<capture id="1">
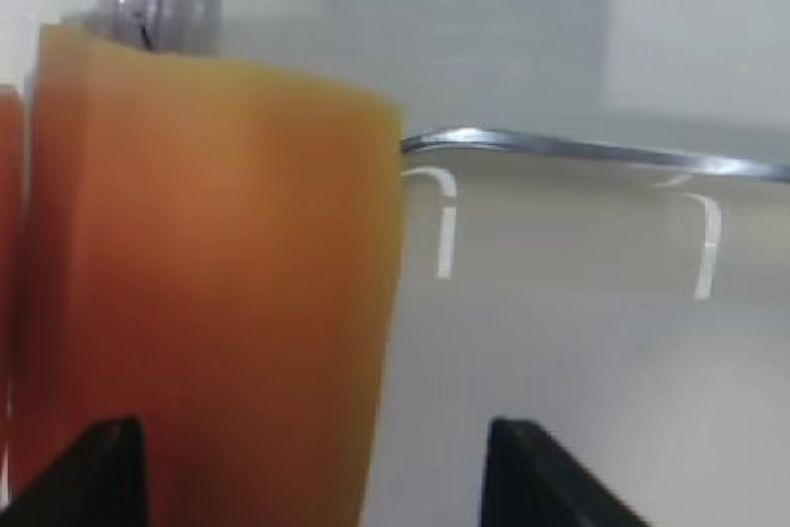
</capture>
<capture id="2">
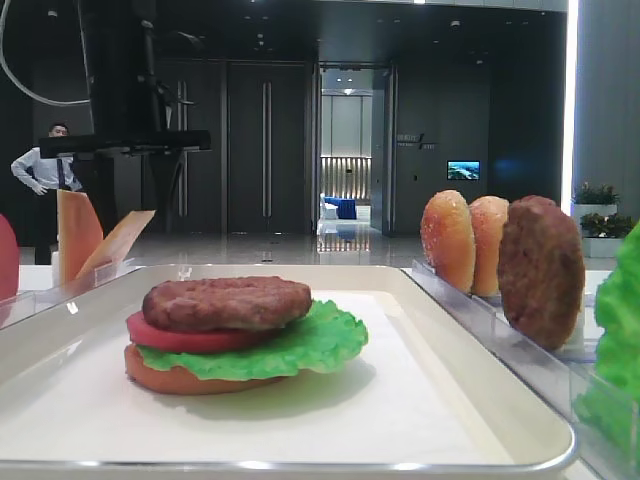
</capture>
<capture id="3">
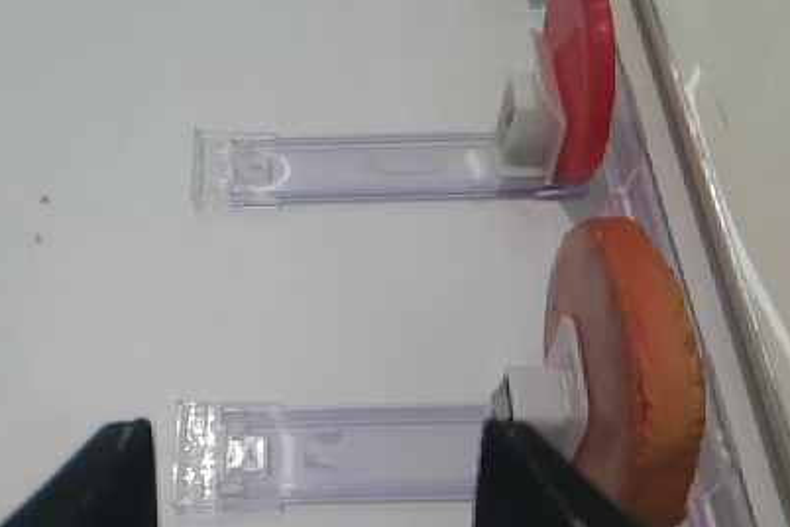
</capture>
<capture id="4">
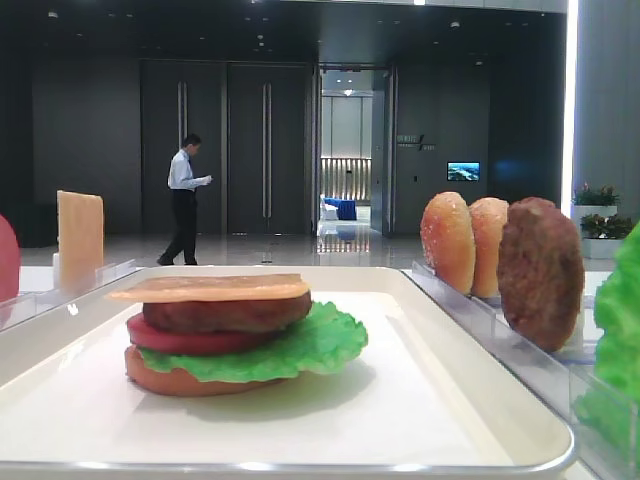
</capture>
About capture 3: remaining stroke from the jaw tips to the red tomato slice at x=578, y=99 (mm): 241
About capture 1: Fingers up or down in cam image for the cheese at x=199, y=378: up
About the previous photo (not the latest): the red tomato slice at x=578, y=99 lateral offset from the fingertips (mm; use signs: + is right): 100
